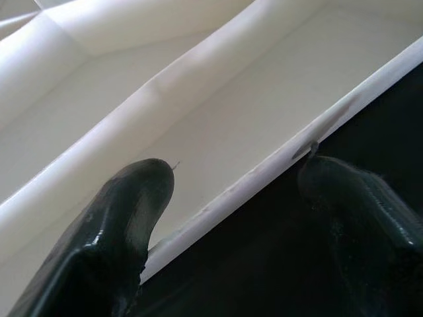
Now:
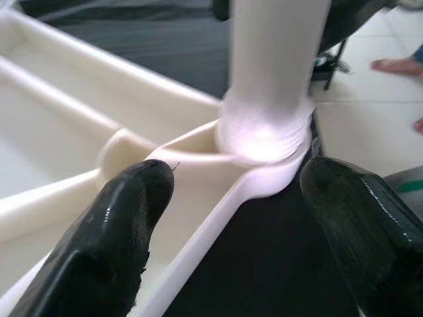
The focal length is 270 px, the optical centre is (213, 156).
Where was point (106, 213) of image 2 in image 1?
on the gripper
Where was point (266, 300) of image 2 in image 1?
out of view
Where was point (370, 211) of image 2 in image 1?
on the gripper
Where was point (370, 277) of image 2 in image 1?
on the gripper
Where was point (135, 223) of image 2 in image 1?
on the gripper
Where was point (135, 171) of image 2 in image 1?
on the gripper
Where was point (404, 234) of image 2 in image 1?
on the gripper
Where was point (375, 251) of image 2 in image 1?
on the gripper
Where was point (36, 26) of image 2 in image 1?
out of view
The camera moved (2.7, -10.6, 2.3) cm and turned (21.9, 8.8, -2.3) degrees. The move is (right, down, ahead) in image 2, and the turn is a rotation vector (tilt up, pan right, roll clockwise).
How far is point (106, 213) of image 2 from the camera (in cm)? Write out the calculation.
Same point in image 1: it moves with the camera, so can't triangulate
Depth ≈ 6.3 cm
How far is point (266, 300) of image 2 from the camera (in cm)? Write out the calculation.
Same point in image 1: out of view, so can't triangulate
Depth ≈ 14.0 cm
